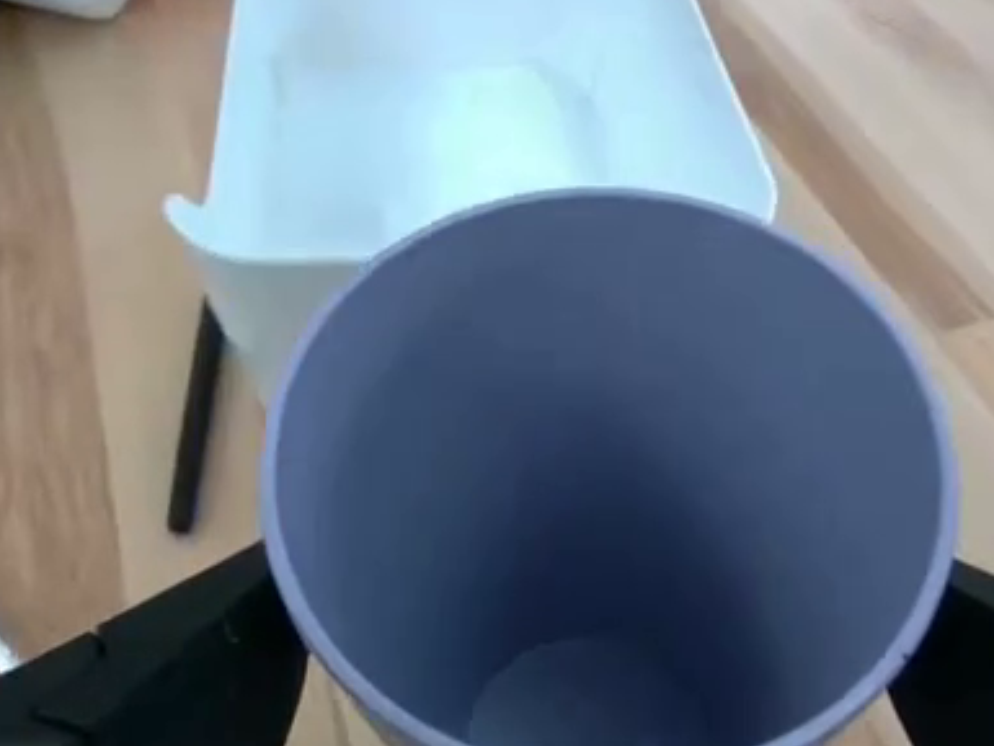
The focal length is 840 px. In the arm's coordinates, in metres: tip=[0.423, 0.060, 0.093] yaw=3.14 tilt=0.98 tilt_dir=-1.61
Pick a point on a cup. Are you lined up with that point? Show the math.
Cup: pixel (605, 496)
Where the gripper would land, going straight down: (543, 729)
Offset right in the image ~ 0.007 m
Offset up in the image ~ 0.028 m
Image right, in the arm's axes = (cos(yaw), sin(yaw)) = (cos(3.14), sin(3.14)) = (-1.000, 0.002)
Image up, in the arm's axes = (-sin(yaw), cos(yaw)) = (-0.002, -1.000)
Move = offset right * image right + offset up * image up = 0.007 * (-1.000, 0.002) + 0.028 * (-0.002, -1.000) = (-0.007, -0.028) m
New position = tip + move = (0.423, 0.060) + (-0.007, -0.028) = (0.416, 0.032) m
Distance to move = sqrt((-0.007)**2 + (-0.028)**2) = 0.029 m
Lined up (within 0.02 m)? 0.029 >= 0.02, so no
